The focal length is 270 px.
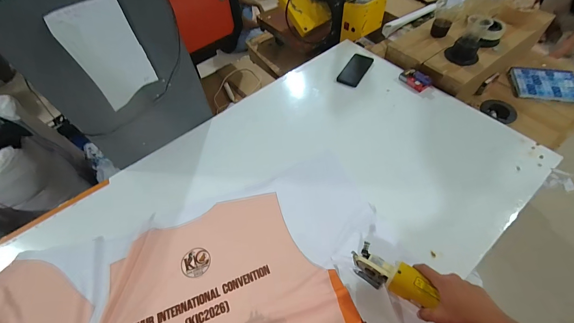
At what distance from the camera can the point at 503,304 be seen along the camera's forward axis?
1336 mm

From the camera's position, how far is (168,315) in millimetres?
576

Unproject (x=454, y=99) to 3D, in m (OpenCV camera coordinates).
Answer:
(0.542, -0.200, 0.867)

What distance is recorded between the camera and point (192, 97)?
0.797 m

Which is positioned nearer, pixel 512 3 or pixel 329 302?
pixel 329 302

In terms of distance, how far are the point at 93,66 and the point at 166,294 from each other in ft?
1.680

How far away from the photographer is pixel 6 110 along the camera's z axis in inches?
43.99

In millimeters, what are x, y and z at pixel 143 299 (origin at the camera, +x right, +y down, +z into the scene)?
(-317, 306, 595)

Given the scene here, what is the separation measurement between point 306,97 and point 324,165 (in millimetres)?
248

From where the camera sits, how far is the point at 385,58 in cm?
101.1

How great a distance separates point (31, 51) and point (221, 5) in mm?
669

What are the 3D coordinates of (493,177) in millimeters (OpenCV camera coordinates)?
(559, 43, 728)

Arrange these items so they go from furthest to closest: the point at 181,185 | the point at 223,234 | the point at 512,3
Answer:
1. the point at 512,3
2. the point at 181,185
3. the point at 223,234

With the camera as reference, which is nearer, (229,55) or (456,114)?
(456,114)

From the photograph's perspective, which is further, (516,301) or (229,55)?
(229,55)

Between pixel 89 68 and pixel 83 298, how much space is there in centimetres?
49.5

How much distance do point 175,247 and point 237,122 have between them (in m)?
0.406

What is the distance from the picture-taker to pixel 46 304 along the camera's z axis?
58.9cm

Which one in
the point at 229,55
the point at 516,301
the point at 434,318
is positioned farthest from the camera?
the point at 229,55

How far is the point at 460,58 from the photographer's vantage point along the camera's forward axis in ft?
2.978

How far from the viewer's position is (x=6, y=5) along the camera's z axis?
17.32 inches

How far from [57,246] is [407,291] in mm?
800

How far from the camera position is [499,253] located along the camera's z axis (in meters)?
1.397
